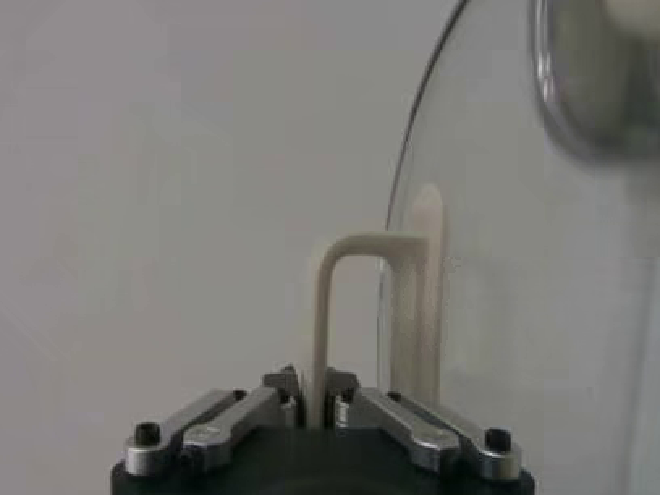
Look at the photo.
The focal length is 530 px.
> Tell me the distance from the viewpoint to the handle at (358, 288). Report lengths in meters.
0.555 m from the camera.
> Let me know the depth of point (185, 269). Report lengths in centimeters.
It's 55.1 cm away.
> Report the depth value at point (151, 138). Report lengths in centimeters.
54.5 cm.
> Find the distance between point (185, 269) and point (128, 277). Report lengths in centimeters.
Close to 6.3 cm.
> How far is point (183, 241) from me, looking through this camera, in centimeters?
55.0 cm, roughly.
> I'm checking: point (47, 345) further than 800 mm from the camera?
No
